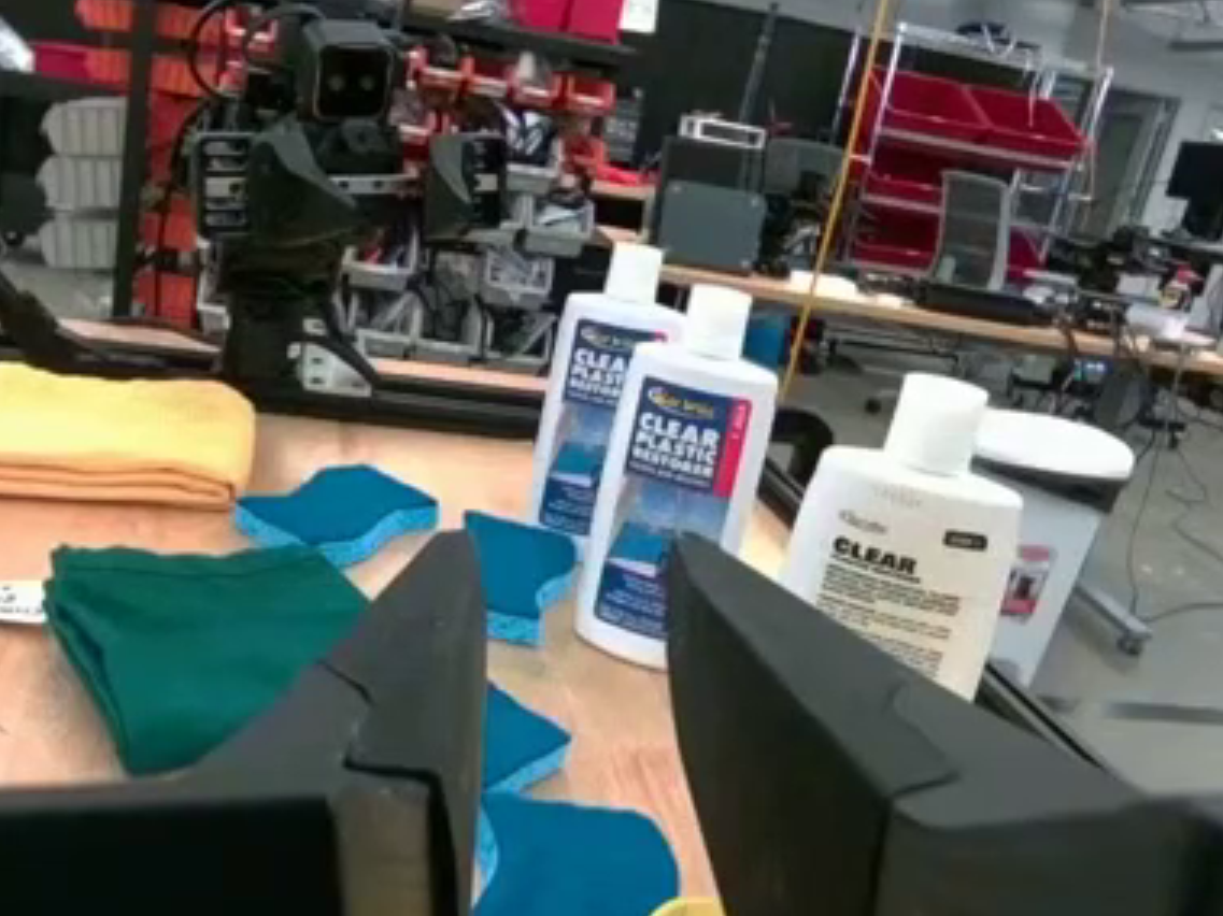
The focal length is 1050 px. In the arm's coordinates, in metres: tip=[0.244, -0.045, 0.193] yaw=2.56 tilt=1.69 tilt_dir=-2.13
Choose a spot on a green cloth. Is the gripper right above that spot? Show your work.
Green cloth: at (192, 633)
Spot straight below the gripper: below the image
Error right in the image: about -0.100 m
Error up in the image: about 0.280 m
Image right, in the arm's axes = (cos(yaw), sin(yaw)) = (cos(2.56), sin(2.56)) = (-0.836, 0.549)
Image up, in the arm's axes = (-sin(yaw), cos(yaw)) = (-0.549, -0.836)
Move = error right * image right + error up * image up = -0.100 * (-0.836, 0.549) + 0.280 * (-0.549, -0.836) = (-0.070, -0.289) m
New position = tip + move = (0.244, -0.045) + (-0.070, -0.289) = (0.174, -0.334) m
Distance to move = sqrt((-0.070)^2 + (-0.289)^2) = 0.297 m
Lined up (within 0.02 m)? 0.297 >= 0.02, so no
